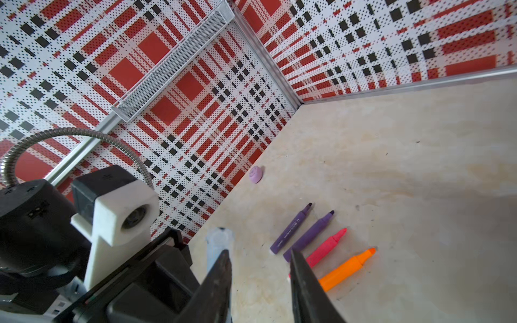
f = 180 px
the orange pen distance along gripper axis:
98 mm
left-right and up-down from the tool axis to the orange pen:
Right by 117 mm, down by 155 mm
